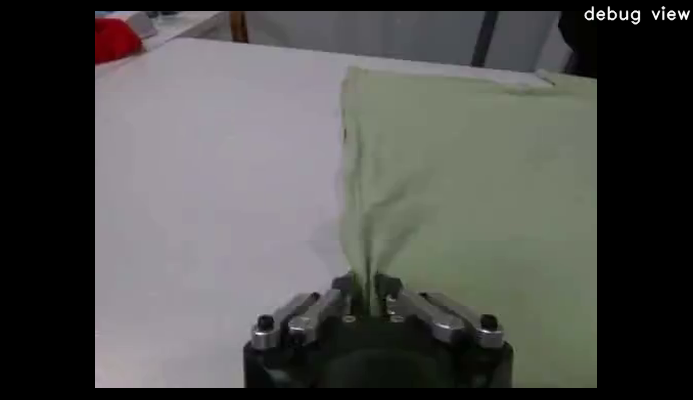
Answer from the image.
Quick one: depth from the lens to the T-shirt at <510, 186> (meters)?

0.307 meters

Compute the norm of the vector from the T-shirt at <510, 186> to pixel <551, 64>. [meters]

1.611 meters

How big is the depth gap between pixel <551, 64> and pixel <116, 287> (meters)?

1.339 meters

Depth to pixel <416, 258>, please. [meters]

0.240 meters

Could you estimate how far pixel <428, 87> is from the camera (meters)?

0.484 meters

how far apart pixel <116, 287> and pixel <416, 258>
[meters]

0.204 meters

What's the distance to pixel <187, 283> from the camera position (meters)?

0.226 meters

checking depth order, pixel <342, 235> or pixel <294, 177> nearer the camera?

pixel <342, 235>

